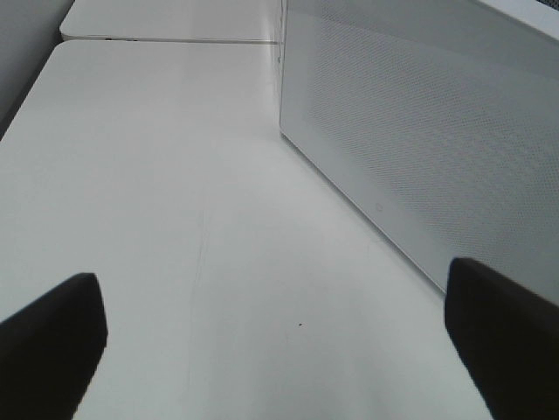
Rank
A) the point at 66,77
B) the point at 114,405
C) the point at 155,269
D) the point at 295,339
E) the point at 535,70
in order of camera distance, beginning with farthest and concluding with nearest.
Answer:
the point at 66,77 > the point at 155,269 > the point at 295,339 > the point at 114,405 > the point at 535,70

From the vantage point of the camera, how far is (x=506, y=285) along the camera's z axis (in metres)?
0.100

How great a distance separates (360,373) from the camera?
0.357m

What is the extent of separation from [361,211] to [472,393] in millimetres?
192

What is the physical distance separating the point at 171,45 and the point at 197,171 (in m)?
0.283

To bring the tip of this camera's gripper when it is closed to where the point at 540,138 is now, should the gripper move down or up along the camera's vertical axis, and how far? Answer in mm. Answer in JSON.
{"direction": "up", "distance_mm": 63}

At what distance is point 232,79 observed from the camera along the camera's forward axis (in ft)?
2.065

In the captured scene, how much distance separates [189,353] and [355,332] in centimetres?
14.3

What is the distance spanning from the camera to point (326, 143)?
46.5 centimetres

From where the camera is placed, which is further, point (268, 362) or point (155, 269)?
point (155, 269)

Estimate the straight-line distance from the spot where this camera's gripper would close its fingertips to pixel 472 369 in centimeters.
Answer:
5.2

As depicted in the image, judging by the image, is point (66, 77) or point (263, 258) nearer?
point (263, 258)

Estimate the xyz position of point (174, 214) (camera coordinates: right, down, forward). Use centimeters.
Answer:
(-11.1, 2.5, 46.1)

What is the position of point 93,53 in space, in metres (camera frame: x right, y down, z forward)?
(-0.281, -0.208, 0.661)

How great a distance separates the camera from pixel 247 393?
34.4 centimetres

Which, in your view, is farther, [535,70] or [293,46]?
[293,46]

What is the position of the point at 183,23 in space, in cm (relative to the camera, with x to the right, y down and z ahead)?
(-15.8, -28.2, 73.1)

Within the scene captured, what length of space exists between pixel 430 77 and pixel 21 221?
0.414 m

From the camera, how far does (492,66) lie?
0.268 m

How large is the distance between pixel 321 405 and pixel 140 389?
0.471 feet

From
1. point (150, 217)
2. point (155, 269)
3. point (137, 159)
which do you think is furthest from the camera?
point (137, 159)

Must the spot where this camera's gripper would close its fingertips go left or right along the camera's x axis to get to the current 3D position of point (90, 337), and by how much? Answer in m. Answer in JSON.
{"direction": "left", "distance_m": 0.048}

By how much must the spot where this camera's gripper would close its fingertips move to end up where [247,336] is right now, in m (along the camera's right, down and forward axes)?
(-0.026, 0.094, 0.254)

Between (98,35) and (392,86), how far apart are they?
1.768 ft

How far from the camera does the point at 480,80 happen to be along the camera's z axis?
278 millimetres

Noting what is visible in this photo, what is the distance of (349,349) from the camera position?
0.370 metres

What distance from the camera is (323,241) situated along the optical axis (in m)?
0.443
